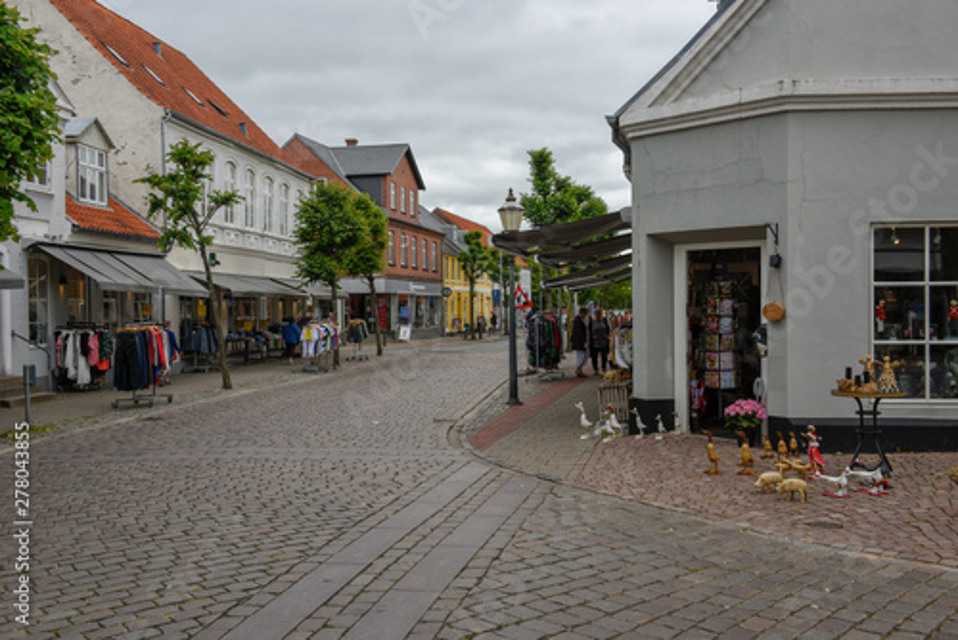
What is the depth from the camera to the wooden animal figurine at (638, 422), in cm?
1018.0
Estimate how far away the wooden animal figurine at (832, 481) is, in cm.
682.0
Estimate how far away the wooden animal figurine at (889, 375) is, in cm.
841.4
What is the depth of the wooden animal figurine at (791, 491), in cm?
658.2
